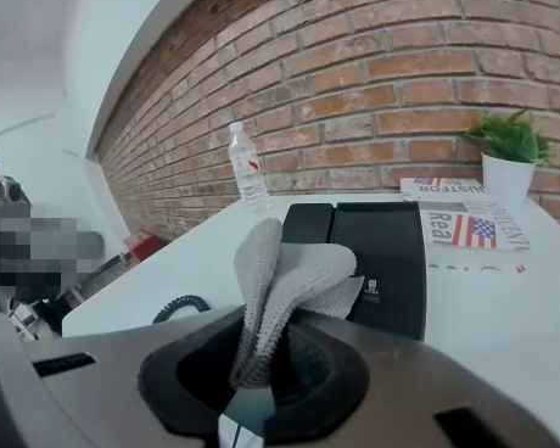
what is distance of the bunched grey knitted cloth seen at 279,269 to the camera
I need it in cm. ~10.9 centimeters.
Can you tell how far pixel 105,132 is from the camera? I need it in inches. ~42.3 inches.
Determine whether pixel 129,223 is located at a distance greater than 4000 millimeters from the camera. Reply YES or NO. NO.
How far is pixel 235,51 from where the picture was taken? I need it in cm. ~38.8 centimeters.
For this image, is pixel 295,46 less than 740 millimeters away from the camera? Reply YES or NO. YES.
